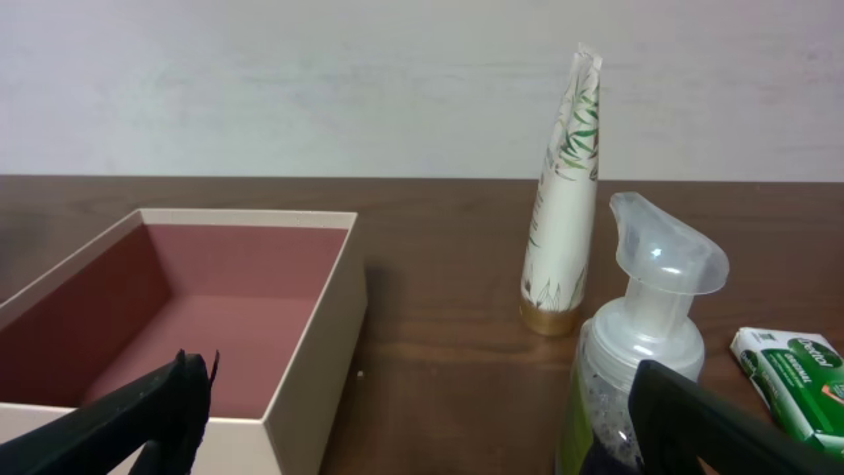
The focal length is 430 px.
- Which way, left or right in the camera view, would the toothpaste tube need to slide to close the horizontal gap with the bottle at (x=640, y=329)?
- left
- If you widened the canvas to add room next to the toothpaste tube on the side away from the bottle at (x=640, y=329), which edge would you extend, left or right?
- right
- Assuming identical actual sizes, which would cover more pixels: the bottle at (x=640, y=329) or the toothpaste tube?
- the bottle
